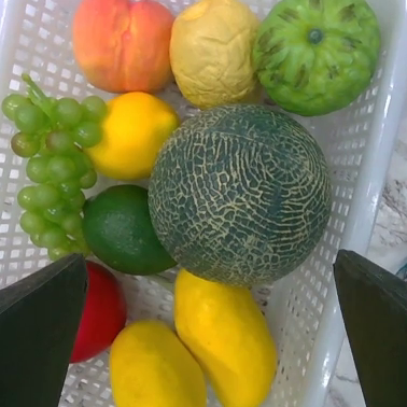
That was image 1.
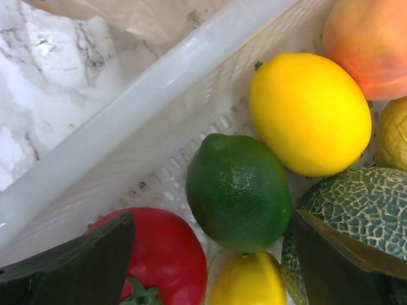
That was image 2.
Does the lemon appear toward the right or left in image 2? right
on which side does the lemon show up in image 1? left
